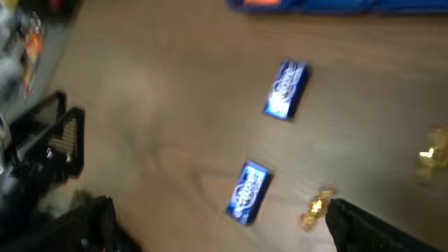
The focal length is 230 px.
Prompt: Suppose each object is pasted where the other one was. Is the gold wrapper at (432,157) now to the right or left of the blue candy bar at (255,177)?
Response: left

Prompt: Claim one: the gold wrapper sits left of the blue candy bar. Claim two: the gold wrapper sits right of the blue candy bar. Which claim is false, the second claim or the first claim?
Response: the first claim

